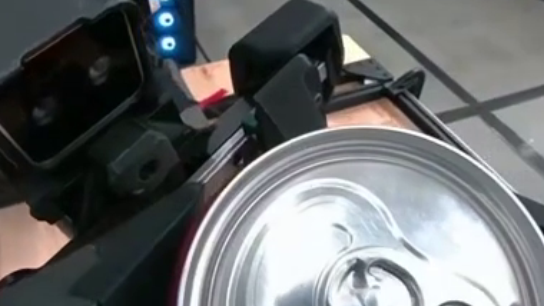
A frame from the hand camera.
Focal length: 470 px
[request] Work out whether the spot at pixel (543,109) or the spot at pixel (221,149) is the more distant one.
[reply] The spot at pixel (543,109).
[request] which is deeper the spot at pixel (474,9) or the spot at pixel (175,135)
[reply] The spot at pixel (474,9).
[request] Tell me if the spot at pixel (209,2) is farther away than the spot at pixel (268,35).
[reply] Yes.
